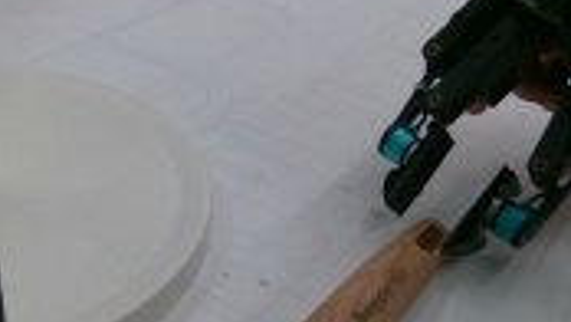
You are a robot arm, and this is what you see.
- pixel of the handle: (362, 317)
